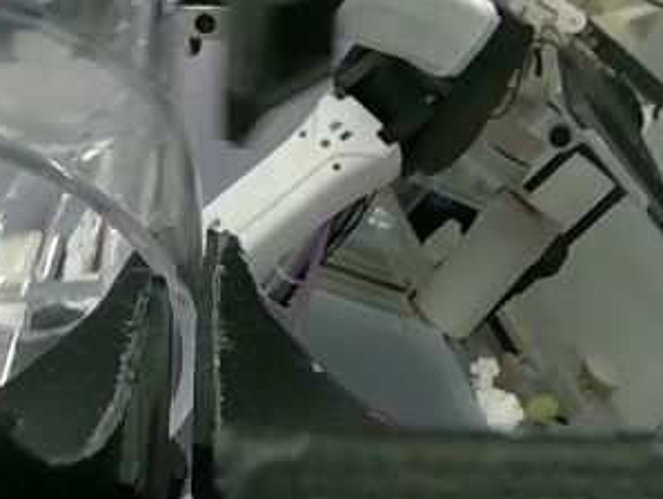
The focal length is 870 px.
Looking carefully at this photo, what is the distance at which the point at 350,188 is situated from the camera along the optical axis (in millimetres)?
584

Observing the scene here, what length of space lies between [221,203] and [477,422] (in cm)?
53.2

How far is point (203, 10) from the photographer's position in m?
0.245

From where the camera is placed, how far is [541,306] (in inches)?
123.60

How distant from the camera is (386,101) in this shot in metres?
0.584

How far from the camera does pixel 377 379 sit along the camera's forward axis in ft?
3.096

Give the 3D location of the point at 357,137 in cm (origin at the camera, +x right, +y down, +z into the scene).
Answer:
(1.6, -7.5, 57.8)

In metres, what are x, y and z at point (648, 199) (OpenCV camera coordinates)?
(0.260, -0.044, 0.749)

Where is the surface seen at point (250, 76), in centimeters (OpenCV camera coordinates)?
(-1.7, -3.5, 17.3)

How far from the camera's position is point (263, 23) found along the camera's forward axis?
17.9 centimetres

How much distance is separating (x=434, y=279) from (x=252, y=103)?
95.4cm

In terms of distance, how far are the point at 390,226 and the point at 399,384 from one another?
1.195 ft

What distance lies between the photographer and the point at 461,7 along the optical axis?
0.509 metres

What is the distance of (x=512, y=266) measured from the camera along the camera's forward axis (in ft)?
3.543

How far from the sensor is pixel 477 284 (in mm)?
1092

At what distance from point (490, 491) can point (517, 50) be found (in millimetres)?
551
